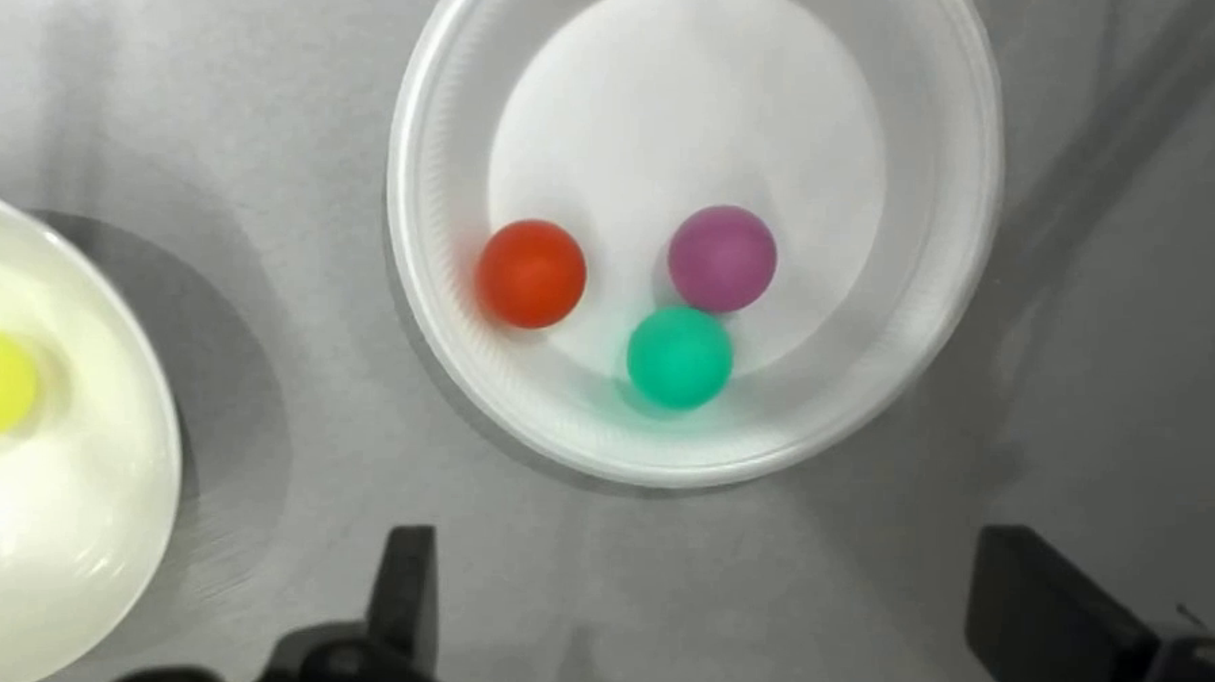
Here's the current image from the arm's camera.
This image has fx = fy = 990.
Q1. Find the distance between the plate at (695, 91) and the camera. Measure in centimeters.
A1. 36.9 centimeters

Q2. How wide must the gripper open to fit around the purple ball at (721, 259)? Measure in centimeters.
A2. 3.8 centimeters

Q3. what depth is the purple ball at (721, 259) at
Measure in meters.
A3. 0.350 meters

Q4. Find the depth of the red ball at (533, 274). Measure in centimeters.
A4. 35.3 centimeters

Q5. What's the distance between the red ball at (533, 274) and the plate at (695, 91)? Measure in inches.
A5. 3.7 inches

